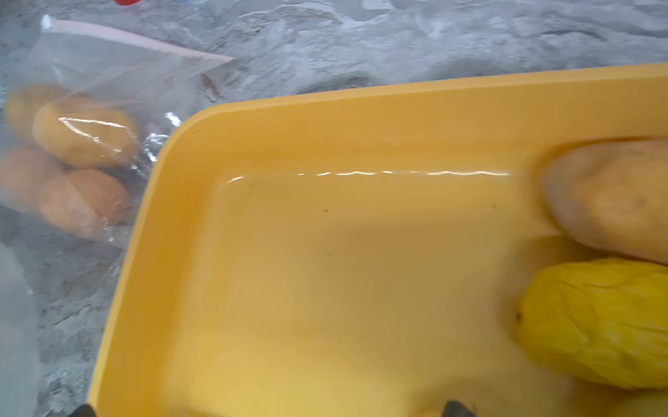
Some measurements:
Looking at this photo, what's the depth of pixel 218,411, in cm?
24.1 cm
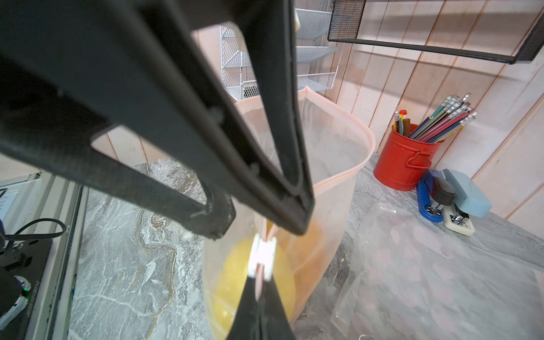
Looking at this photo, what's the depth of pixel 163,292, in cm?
25.7 cm
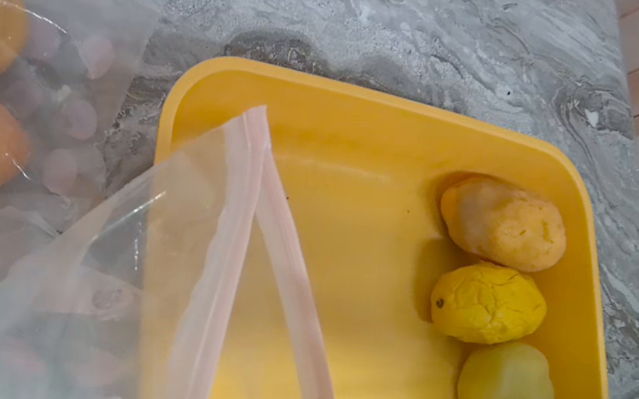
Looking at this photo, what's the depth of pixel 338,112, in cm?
32.8 cm
